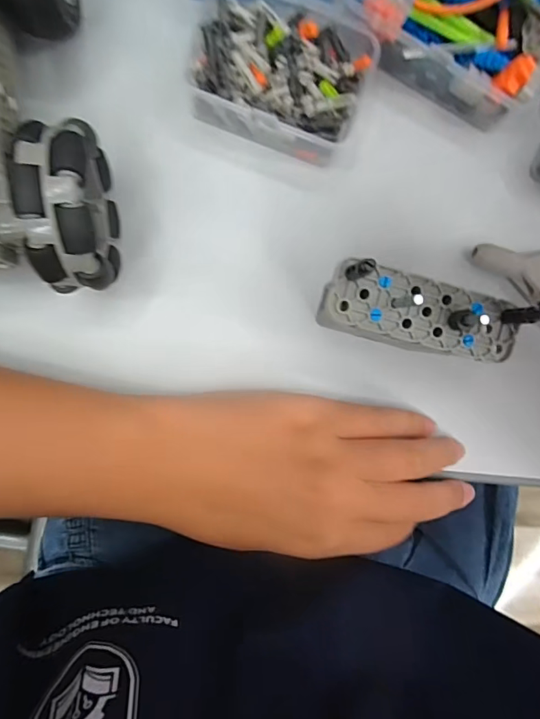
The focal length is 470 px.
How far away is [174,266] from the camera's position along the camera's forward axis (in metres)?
0.225

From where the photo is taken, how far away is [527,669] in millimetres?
218

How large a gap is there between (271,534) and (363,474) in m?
0.046

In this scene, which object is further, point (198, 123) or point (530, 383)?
point (530, 383)

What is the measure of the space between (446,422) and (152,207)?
0.185 m

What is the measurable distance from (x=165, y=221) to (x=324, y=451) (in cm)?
13.0

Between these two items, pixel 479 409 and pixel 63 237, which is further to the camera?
pixel 479 409

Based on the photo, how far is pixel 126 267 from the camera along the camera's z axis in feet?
0.718

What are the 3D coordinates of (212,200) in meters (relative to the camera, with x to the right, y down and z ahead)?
(-0.028, -0.076, 0.227)

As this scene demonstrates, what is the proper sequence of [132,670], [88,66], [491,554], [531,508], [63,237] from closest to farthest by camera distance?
[63,237] → [132,670] → [88,66] → [491,554] → [531,508]

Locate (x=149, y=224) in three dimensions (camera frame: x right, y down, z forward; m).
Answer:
(-0.057, -0.063, 0.222)

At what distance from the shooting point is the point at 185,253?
0.741ft

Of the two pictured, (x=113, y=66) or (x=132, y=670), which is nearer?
(x=132, y=670)

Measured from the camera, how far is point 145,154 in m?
0.220

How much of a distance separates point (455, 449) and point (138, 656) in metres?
0.177

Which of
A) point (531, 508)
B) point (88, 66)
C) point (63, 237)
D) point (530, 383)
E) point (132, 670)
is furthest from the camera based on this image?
point (531, 508)

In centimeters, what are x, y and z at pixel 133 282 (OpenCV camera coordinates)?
(-6.4, -3.6, 22.1)

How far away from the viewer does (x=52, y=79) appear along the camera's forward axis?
212mm

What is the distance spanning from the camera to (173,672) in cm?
19.7

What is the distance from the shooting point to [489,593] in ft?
1.372

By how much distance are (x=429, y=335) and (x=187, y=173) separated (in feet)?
0.442

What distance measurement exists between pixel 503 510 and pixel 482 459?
217mm

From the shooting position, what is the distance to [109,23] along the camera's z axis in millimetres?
211
